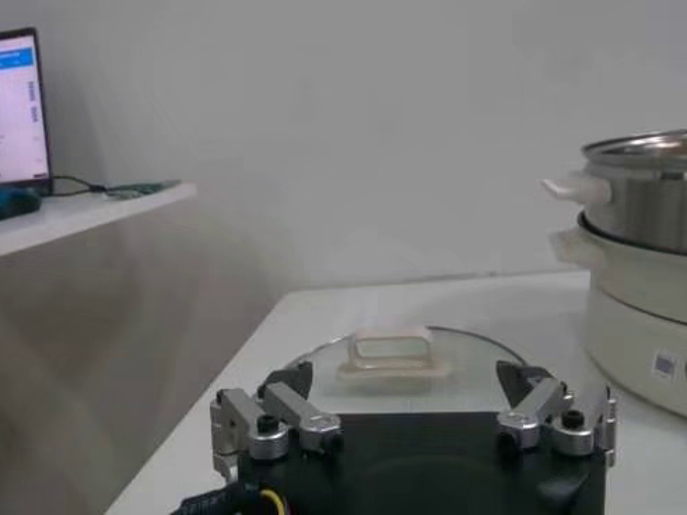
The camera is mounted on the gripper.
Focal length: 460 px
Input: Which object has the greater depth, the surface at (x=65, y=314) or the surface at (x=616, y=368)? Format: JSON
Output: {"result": "surface at (x=65, y=314)"}
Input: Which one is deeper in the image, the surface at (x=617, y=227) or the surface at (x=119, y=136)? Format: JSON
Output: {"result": "surface at (x=119, y=136)"}
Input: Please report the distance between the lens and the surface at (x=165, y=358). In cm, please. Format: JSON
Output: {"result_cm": 93.6}
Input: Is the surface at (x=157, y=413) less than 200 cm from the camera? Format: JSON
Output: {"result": true}
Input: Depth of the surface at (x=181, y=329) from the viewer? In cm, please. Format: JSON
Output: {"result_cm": 91.2}
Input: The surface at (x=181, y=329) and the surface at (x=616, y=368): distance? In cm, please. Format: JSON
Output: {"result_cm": 76.0}
